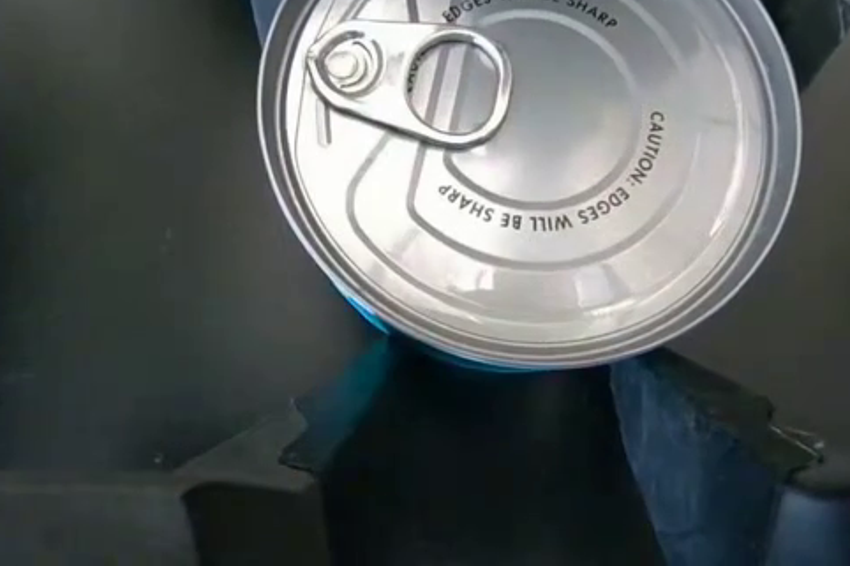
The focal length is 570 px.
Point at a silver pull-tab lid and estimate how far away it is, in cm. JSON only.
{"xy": [529, 141], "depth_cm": 8.5}
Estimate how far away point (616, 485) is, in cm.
10.3
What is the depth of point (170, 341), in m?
0.102
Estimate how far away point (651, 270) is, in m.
0.082
